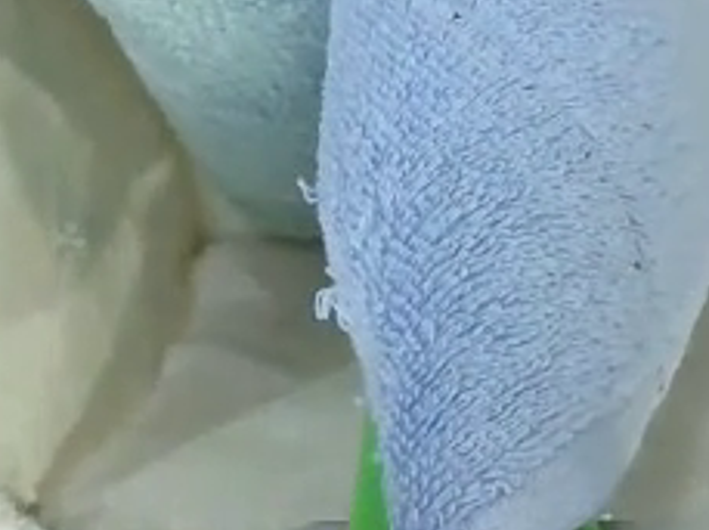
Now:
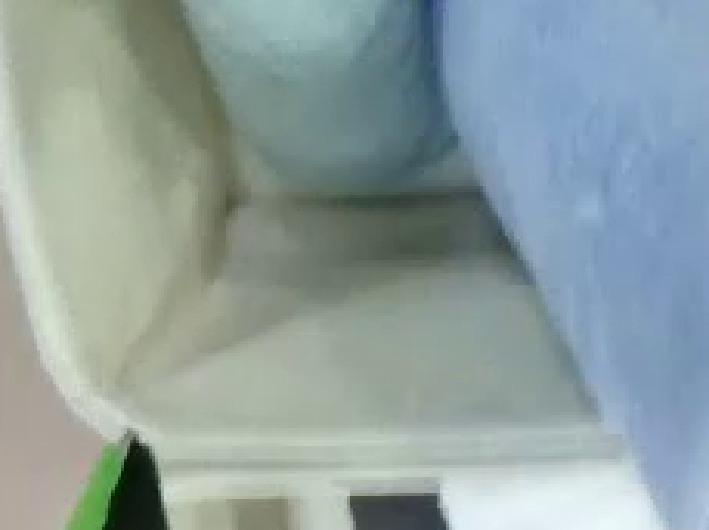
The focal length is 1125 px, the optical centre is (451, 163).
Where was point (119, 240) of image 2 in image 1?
[39, 320]
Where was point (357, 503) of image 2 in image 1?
out of view
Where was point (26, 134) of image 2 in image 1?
out of view
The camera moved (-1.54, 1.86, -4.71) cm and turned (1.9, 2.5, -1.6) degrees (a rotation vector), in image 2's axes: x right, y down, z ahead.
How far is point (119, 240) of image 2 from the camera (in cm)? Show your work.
Same point in image 1: (39, 320)
Lens distortion: too large to triangulate
Estimated depth: about 26.0 cm
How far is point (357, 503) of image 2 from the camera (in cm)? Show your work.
Same point in image 1: out of view, so can't triangulate
Estimated depth: about 34.6 cm
